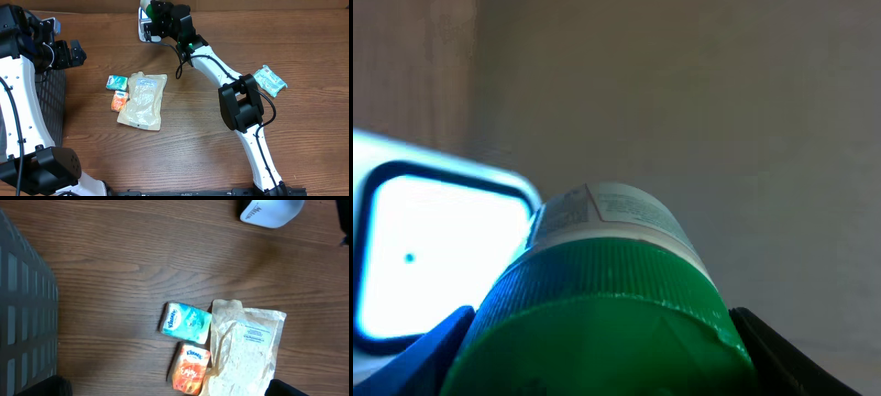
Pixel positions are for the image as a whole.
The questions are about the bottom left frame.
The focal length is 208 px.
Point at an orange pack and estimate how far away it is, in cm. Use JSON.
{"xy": [192, 369], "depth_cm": 33.3}
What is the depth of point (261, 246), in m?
0.387
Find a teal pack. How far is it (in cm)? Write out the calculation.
Location: (186, 321)
Edges: (161, 315), (208, 328)
Span in pixels = √((208 - 161)² + (328 - 315)²) = 49 px
True span ≈ 7.9 cm
Depth = focal length · true span / span in pixels = 208 · 7.9 / 49 = 33.5 cm
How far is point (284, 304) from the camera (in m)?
0.398
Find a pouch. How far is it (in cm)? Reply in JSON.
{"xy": [239, 369], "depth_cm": 33.8}
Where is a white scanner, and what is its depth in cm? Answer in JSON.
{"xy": [271, 210], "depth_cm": 33.6}
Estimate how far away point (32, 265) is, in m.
0.183
